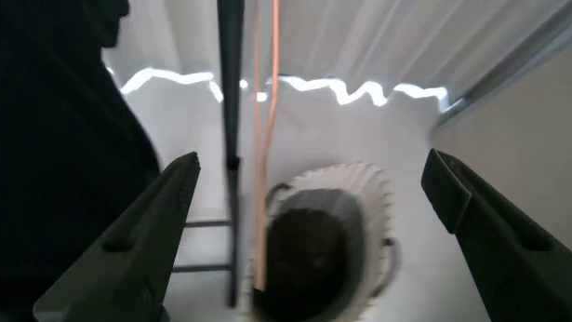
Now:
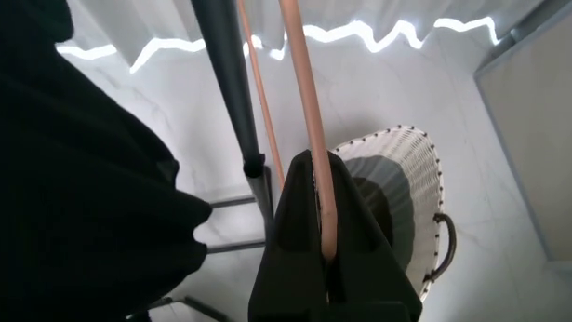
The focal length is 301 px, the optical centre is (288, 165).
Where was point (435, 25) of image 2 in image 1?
[396, 89]
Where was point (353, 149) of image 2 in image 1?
[316, 178]
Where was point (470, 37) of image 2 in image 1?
[423, 104]
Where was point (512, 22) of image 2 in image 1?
[459, 93]
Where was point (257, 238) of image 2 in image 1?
[220, 262]
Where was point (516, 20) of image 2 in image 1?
[462, 92]
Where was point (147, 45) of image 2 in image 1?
[139, 72]
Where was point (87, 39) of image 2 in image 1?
hidden
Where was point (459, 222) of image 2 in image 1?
[410, 262]
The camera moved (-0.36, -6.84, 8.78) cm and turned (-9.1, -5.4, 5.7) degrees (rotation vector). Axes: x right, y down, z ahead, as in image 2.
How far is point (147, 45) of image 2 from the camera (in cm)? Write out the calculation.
In image 1: (139, 72)
Lens distortion: small
Corrected for the turn = (139, 72) rotated by (9.1, 5.4, -5.7) degrees = (154, 37)
Parallax in y = 37 - 45 = -8 px, too small to triangulate
Depth ≈ 116.3 cm
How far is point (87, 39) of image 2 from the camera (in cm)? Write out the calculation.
In image 1: hidden, so can't triangulate
Depth ≈ 110.4 cm
